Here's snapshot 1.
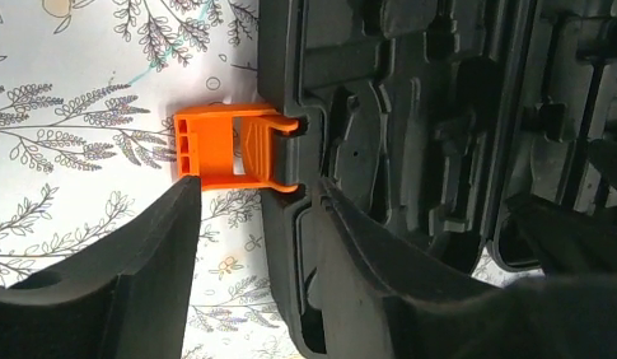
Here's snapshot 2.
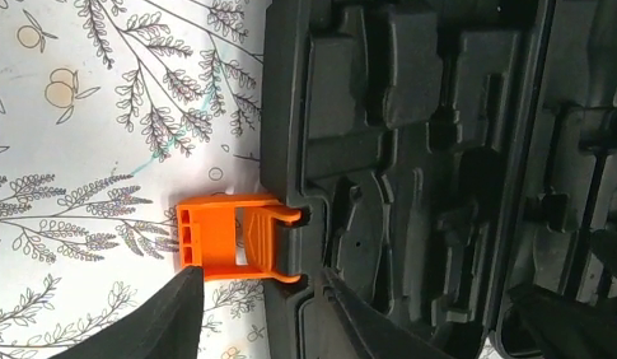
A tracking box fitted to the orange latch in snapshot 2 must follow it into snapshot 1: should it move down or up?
up
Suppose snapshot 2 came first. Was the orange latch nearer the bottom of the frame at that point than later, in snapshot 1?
yes
